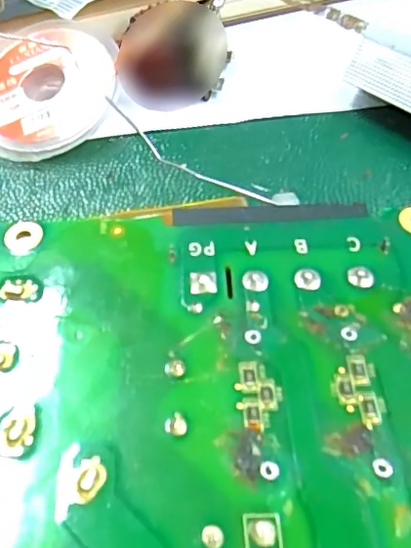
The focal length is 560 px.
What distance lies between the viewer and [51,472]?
0.08 meters

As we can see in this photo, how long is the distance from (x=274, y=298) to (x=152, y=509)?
41 millimetres

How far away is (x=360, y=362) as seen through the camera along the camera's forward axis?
94 mm

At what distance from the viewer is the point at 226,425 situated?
8.7 cm

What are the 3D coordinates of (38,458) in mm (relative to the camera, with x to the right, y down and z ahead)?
(-25, 27, 83)

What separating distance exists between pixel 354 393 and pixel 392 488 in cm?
1.4

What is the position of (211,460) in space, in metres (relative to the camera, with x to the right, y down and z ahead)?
(0.001, 0.027, 0.084)

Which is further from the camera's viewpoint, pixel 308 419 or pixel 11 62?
pixel 11 62

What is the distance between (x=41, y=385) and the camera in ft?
0.29

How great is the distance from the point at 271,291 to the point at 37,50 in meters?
0.13

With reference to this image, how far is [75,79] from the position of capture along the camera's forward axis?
0.584 ft

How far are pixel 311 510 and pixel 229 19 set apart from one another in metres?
0.19

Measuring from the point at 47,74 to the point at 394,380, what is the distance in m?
0.15

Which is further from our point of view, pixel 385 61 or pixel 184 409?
pixel 385 61

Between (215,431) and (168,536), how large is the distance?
0.053 feet

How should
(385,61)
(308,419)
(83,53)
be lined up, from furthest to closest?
1. (385,61)
2. (83,53)
3. (308,419)

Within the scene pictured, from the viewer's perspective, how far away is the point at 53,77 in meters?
0.18

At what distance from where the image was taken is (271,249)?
0.355 feet

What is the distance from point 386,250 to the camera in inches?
4.26

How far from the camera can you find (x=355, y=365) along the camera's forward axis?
0.306 ft

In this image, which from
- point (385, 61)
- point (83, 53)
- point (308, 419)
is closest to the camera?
point (308, 419)

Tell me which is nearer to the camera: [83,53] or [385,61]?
[83,53]

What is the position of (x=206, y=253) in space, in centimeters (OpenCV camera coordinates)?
(0.0, -0.4, 10.8)
